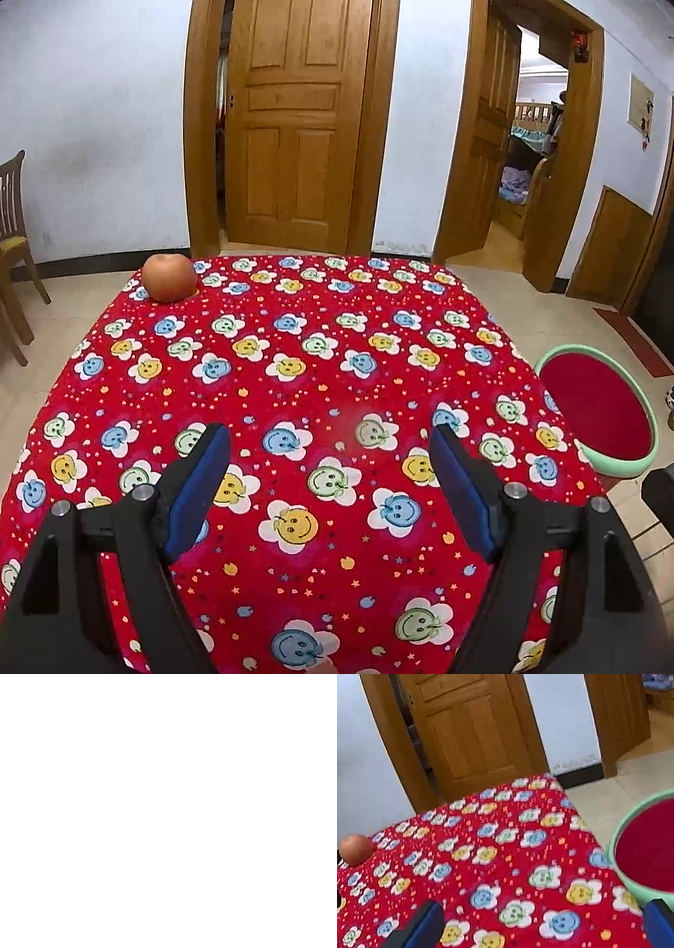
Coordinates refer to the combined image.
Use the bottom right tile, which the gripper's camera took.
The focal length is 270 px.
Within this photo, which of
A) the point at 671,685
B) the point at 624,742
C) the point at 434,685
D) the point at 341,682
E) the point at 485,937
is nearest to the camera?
the point at 485,937

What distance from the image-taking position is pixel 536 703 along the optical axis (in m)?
1.515

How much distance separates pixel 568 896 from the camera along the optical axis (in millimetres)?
258

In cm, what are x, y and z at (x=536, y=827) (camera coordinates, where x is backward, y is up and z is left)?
(-39.9, -2.5, -4.6)

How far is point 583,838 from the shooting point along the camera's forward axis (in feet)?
1.100

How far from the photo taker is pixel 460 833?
0.463 metres

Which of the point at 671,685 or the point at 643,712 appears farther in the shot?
the point at 671,685

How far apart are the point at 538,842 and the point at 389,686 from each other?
1.770 m

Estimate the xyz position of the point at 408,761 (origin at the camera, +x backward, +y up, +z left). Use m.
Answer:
(-1.753, 0.345, 0.682)

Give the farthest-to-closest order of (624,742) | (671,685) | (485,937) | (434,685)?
1. (671,685)
2. (624,742)
3. (434,685)
4. (485,937)

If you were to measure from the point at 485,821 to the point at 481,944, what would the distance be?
10.23 inches

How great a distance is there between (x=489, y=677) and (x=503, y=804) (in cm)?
143.9

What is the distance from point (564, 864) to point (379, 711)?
1.663 metres

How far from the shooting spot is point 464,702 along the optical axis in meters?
1.774

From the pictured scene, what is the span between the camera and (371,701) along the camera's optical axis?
1.474 metres

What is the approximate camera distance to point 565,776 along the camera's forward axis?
5.651 ft

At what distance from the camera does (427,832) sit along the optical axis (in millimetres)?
519

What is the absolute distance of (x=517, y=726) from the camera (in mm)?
1768

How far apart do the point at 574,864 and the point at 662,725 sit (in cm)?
286.6

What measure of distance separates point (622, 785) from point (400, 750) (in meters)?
1.482

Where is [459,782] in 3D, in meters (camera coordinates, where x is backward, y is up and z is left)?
(-2.090, 0.229, 0.363)

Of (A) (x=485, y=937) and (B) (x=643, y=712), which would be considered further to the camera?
(B) (x=643, y=712)

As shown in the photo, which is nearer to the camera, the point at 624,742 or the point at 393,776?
the point at 393,776
